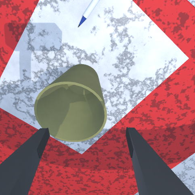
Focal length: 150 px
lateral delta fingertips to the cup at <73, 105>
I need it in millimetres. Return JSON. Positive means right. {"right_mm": -37}
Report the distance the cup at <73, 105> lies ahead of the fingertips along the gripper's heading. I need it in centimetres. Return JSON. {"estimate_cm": 14}
